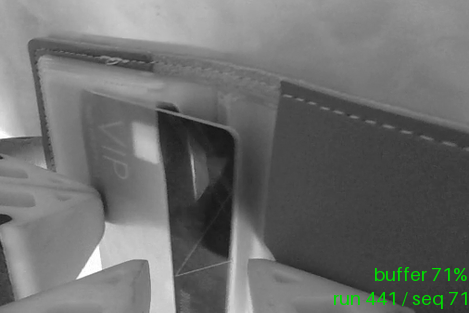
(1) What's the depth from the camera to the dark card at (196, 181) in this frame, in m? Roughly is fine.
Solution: around 0.09 meters
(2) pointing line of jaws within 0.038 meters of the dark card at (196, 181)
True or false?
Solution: true
